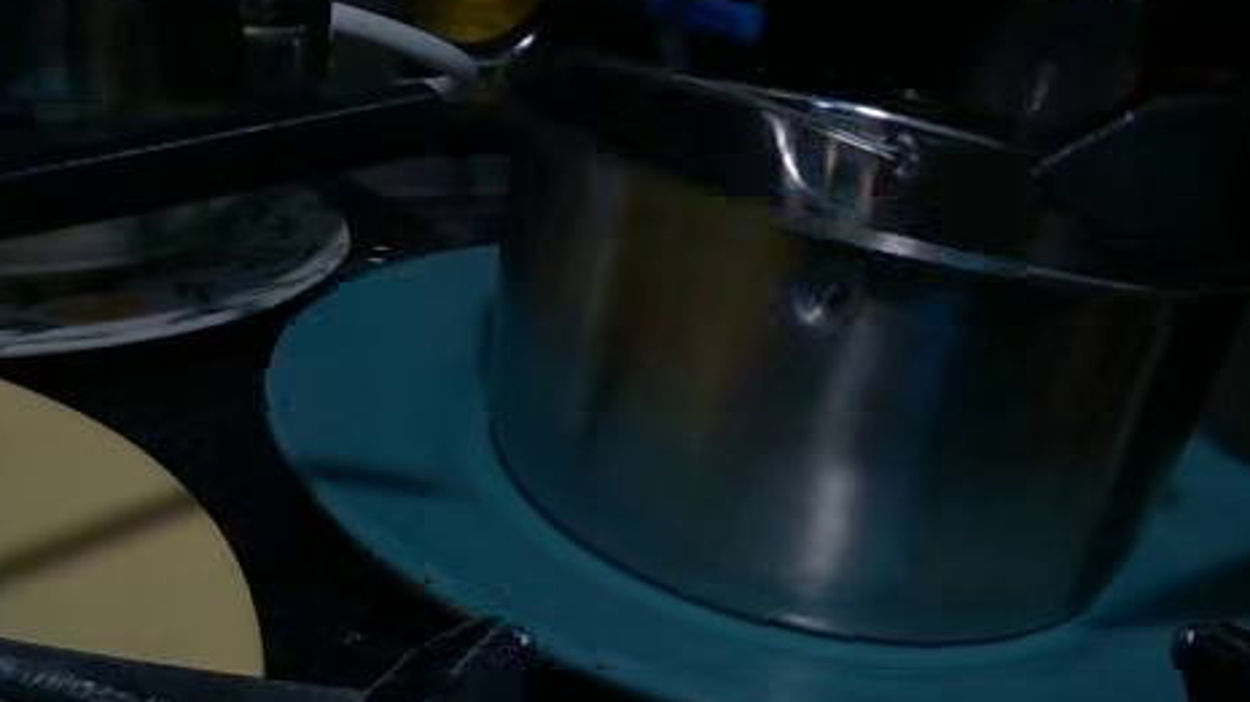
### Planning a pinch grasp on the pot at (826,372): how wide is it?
about 0.128 meters

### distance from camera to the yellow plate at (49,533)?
about 0.159 meters

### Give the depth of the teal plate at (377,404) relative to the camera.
about 0.210 meters

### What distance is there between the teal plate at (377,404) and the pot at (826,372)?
about 0.096 meters

